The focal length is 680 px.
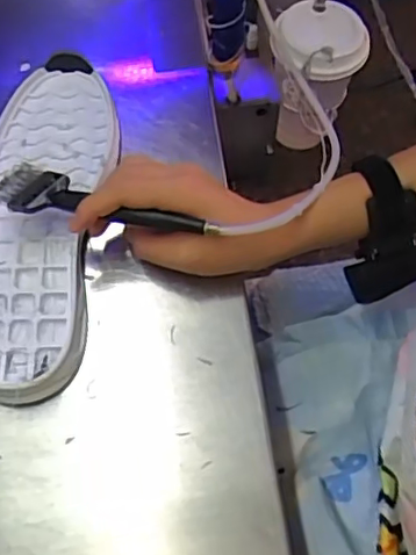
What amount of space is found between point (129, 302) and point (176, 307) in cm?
3.4

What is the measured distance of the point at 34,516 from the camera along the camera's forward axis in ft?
1.429

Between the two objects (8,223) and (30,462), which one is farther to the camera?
(8,223)

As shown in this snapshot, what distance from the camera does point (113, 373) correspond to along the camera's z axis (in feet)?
1.550

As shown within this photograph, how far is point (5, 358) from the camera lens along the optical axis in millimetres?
467

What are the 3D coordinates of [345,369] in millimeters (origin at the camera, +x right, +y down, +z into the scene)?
(117, 78, 576)

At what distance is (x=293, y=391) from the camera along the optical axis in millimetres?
593

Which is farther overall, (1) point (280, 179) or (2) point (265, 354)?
(1) point (280, 179)

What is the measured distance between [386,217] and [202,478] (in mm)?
216

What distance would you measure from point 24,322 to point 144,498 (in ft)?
0.473

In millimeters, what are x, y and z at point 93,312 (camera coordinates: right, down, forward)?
(-82, 25, 490)

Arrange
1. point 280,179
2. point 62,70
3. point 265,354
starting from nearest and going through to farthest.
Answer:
1. point 62,70
2. point 265,354
3. point 280,179

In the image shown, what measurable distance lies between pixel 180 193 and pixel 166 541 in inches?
8.64

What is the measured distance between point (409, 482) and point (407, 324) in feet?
0.585

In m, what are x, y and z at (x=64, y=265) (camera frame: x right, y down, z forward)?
(-0.103, -0.009, 0.490)

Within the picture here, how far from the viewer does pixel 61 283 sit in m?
0.485

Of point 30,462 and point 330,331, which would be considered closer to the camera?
point 30,462

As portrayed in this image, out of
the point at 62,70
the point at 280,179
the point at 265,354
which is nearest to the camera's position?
the point at 62,70

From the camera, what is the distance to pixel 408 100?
1397 mm

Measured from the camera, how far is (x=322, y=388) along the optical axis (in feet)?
1.916

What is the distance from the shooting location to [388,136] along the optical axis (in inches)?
56.76

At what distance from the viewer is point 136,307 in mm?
493

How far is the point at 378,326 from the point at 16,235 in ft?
0.974
